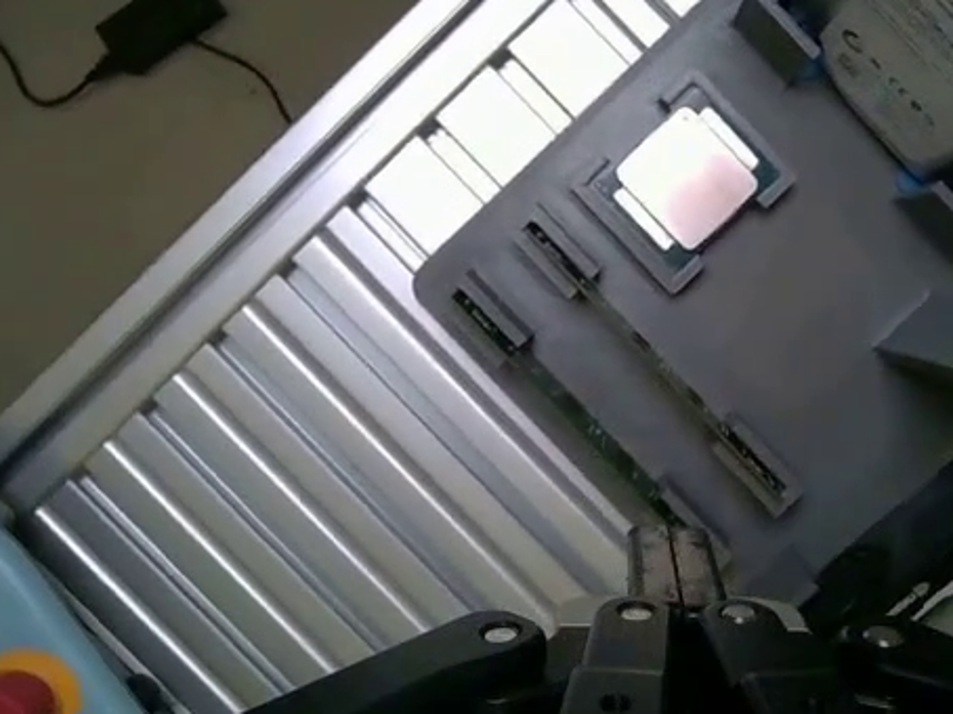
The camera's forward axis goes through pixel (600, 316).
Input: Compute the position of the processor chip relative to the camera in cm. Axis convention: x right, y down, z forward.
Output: [3.0, -5.2, 30.5]
